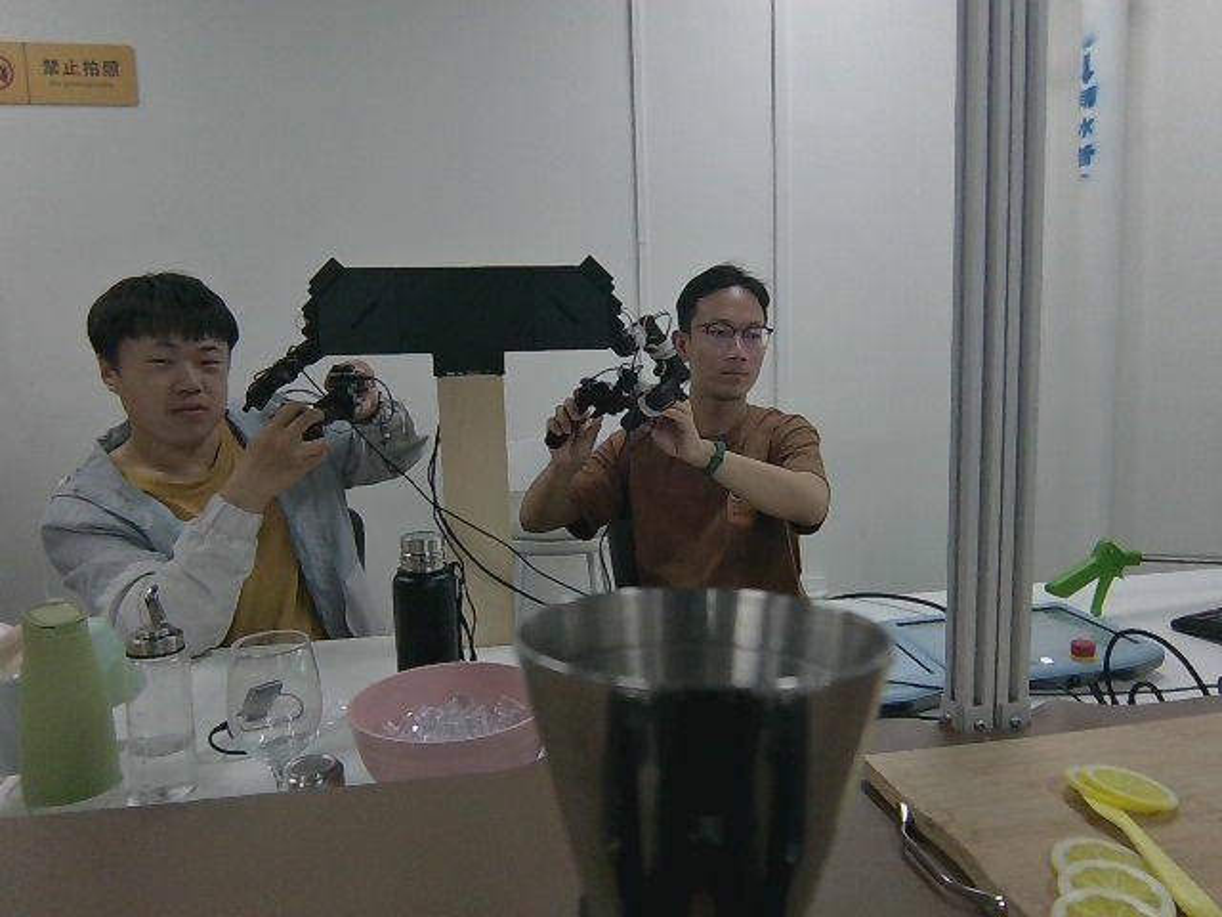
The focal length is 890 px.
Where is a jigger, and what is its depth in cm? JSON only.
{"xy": [701, 717], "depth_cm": 20.5}
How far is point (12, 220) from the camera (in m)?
2.290
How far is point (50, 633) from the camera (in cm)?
68.4
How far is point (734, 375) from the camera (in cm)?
170.8
